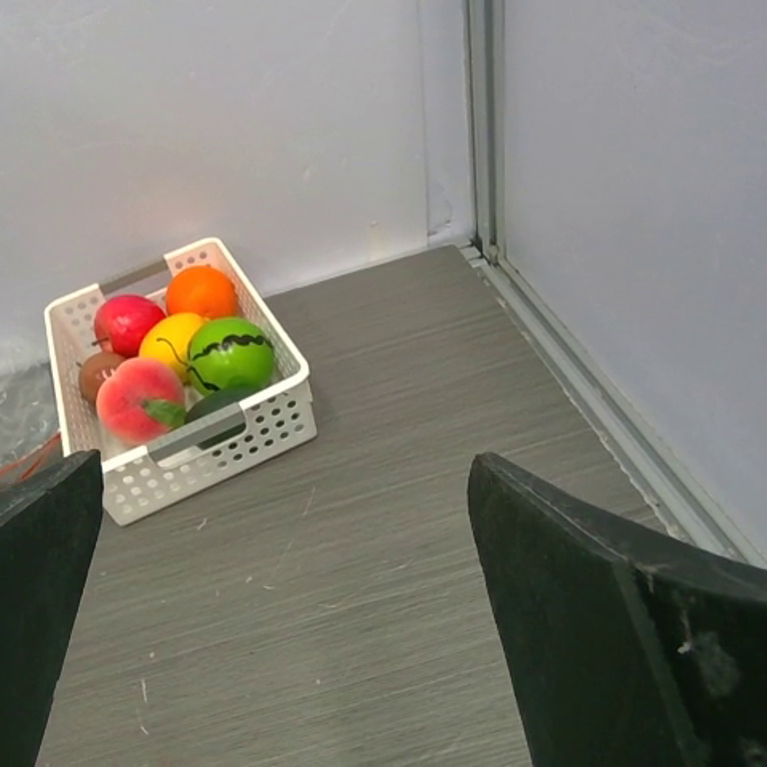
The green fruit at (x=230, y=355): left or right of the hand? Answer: left
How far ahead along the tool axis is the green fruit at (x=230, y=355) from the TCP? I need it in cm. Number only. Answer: 30.7
